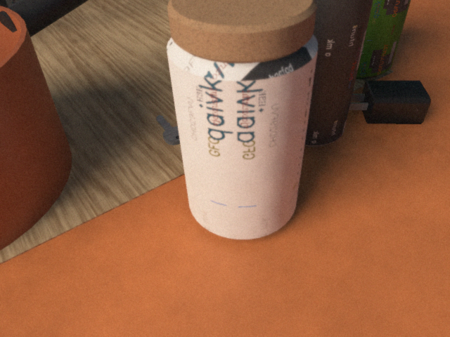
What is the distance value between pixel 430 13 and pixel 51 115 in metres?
0.443

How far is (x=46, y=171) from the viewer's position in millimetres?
238

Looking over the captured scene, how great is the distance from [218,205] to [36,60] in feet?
0.470

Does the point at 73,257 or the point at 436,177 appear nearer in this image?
the point at 73,257

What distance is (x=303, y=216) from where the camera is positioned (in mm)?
238

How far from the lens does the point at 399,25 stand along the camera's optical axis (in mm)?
320

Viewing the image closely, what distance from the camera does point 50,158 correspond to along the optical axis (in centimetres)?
24.3

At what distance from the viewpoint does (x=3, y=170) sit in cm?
20.7

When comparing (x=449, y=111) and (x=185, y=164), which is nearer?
(x=185, y=164)

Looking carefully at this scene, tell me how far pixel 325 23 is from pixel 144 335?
0.192 metres

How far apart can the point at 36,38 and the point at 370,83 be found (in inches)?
14.56

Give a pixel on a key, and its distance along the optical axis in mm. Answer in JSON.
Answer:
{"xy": [169, 131], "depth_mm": 299}

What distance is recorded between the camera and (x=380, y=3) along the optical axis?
300mm

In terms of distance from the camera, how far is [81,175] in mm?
270

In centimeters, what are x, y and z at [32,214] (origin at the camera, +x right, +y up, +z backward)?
(-11.8, -2.8, -23.5)

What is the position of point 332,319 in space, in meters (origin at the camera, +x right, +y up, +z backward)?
(0.053, -0.075, -0.190)

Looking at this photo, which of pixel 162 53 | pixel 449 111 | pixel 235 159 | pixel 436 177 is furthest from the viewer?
pixel 162 53

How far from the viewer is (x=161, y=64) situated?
0.386 metres
